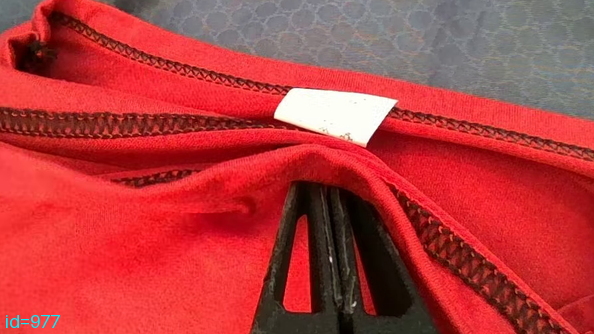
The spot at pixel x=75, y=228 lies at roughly 12.5cm from the camera.
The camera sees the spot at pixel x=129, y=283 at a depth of 12.6cm.
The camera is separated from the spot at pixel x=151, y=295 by 12.5cm.
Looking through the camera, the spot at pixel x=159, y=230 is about 12.4cm away.
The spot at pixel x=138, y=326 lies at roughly 12.4cm from the camera.
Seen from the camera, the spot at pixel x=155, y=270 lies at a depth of 12.5cm.
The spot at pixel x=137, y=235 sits 12.4cm from the camera.
